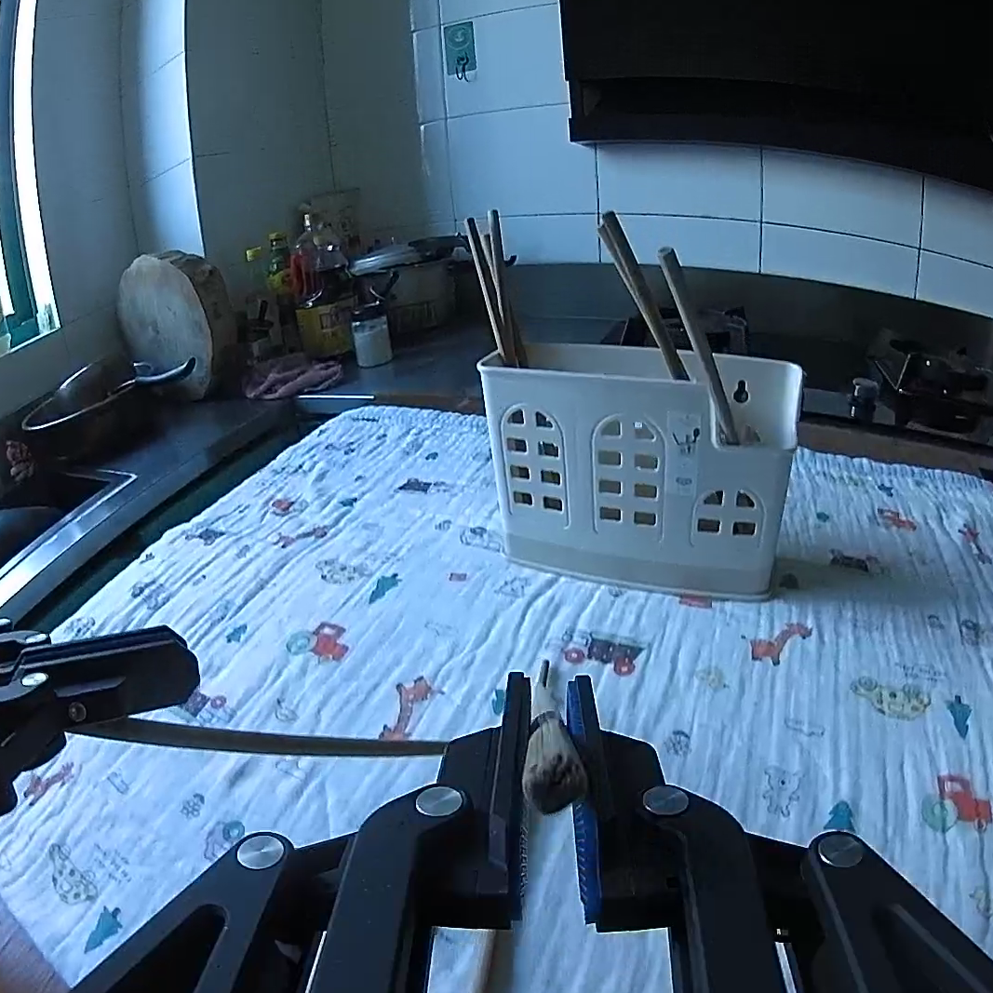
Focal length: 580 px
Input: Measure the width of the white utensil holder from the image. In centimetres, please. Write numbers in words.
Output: nineteen centimetres
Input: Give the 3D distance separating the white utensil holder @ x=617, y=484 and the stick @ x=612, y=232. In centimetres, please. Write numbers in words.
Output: fifteen centimetres
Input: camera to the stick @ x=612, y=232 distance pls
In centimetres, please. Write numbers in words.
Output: twenty-six centimetres
